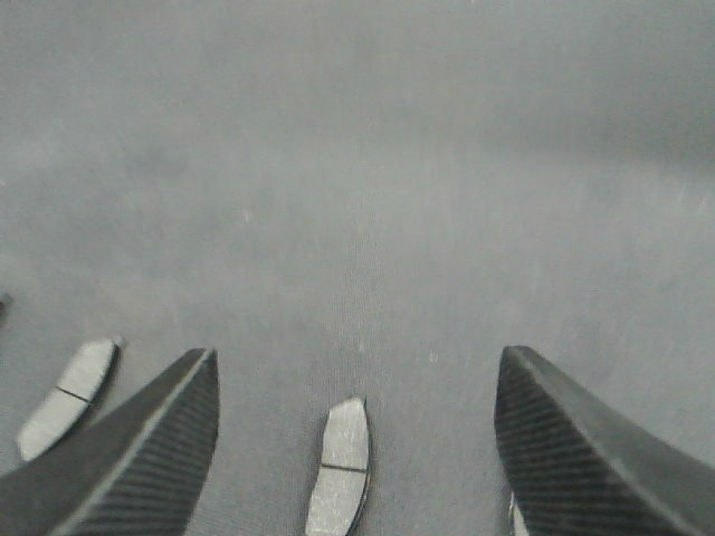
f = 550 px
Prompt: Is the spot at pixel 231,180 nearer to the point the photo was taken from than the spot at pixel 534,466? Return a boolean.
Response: false

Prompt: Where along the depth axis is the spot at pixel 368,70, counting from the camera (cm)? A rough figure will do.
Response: ~65 cm

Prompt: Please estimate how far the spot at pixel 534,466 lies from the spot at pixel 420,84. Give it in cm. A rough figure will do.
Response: ~57 cm

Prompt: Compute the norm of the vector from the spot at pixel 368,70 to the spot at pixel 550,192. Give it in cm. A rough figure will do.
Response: ~26 cm

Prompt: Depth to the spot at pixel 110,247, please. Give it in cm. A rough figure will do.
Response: ~52 cm

